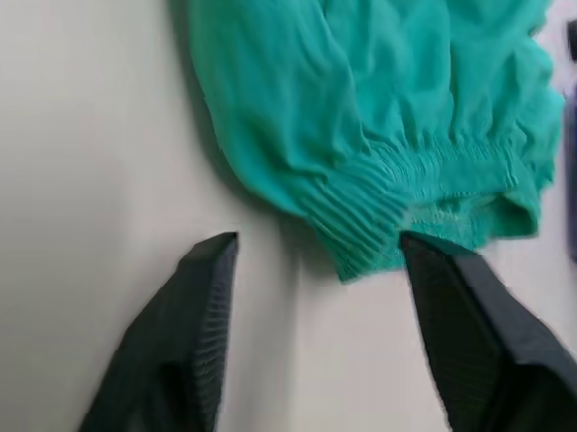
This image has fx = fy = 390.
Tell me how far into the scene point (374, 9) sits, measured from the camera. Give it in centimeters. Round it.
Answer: 13cm, roughly.
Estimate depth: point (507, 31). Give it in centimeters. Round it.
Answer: Estimated at 22cm.
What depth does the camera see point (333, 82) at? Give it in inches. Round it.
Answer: 4in.
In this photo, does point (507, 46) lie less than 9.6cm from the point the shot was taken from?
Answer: No
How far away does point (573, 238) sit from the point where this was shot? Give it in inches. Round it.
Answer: Somewhere near 19in.
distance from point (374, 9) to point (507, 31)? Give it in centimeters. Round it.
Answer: 14cm or so.
